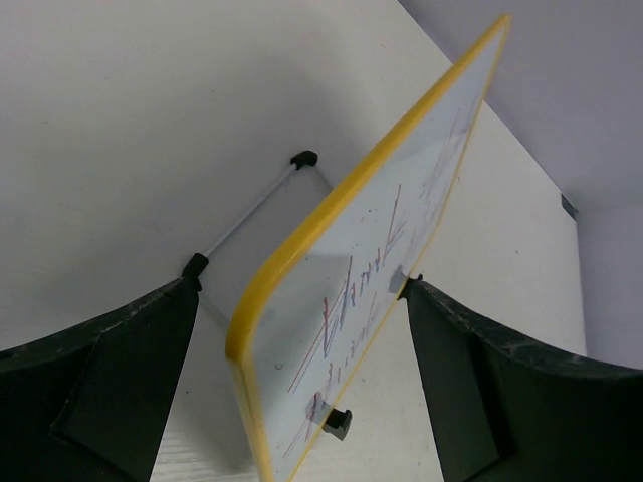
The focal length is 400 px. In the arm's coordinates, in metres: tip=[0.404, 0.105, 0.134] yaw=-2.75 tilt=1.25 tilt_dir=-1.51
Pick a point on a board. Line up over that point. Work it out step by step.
Board: at (311, 311)
Going straight down, the gripper lands at: (299, 289)
Offset right in the picture ≈ 0.000 m
Offset up in the picture ≈ -0.009 m
Picture right, in the arm's axes = (cos(yaw), sin(yaw)) = (cos(-2.75), sin(-2.75)) = (-0.924, -0.382)
Picture up, in the arm's axes = (-sin(yaw), cos(yaw)) = (0.382, -0.924)
Move = offset right · picture right + offset up · picture up = 0.000 · (-0.924, -0.382) + (-0.009) · (0.382, -0.924) = (-0.003, 0.008) m
New position = tip + move = (0.404, 0.105) + (-0.003, 0.008) = (0.401, 0.113) m
Distance to move = √((-0.003)² + 0.008²) = 0.009 m
Lined up already (within 0.02 m)? 0.009 < 0.02, so yes
